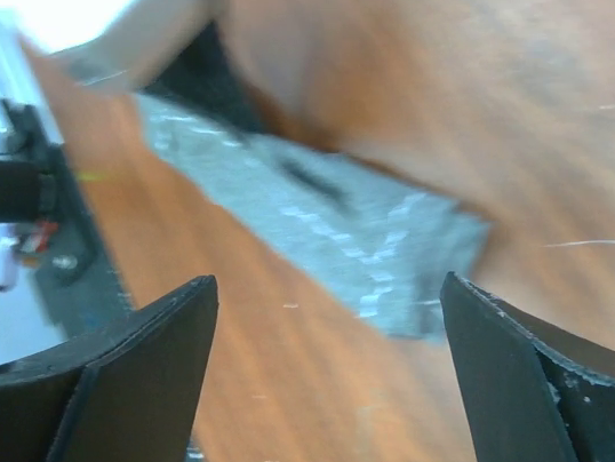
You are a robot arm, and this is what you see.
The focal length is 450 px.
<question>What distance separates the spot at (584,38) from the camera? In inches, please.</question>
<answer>About 8.4 inches.</answer>
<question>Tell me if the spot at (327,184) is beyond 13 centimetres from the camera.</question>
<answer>Yep.</answer>
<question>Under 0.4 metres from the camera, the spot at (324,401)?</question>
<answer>Yep.</answer>
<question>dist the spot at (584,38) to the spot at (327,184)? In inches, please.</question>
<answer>About 6.1 inches.</answer>
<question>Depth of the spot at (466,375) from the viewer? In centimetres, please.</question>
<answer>About 12.4 centimetres.</answer>
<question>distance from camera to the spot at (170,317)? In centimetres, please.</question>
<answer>About 10.9 centimetres.</answer>
